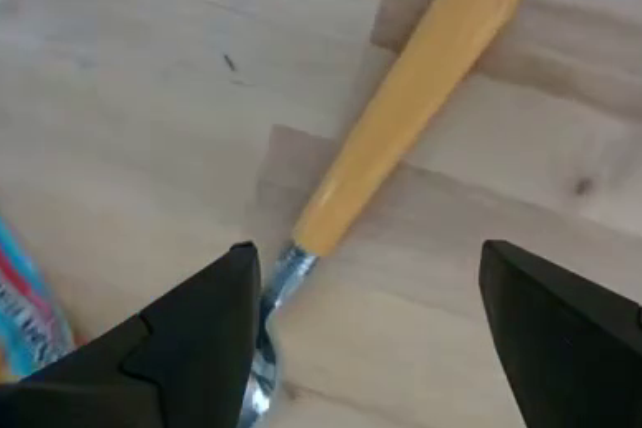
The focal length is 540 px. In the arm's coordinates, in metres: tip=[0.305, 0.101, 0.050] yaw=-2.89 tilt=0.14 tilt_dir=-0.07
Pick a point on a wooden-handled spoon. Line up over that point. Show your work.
Wooden-handled spoon: pixel (403, 109)
Going straight down, the gripper lands at: (393, 180)
Offset right in the picture: about 0.003 m
Offset up in the picture: about 0.023 m
Picture right, in the arm's axes = (cos(yaw), sin(yaw)) = (cos(-2.89), sin(-2.89)) = (-0.969, -0.249)
Picture up, in the arm's axes = (-sin(yaw), cos(yaw)) = (0.249, -0.969)
Move = offset right * picture right + offset up * picture up = 0.003 * (-0.969, -0.249) + 0.023 * (0.249, -0.969) = (0.003, -0.023) m
Target = tip + move = (0.305, 0.101) + (0.003, -0.023) = (0.308, 0.078) m
Length of the move = sqrt(0.003^2 + (-0.023)^2) = 0.023 m
Lined up already (within 0.02 m)? 0.023 >= 0.02, so no
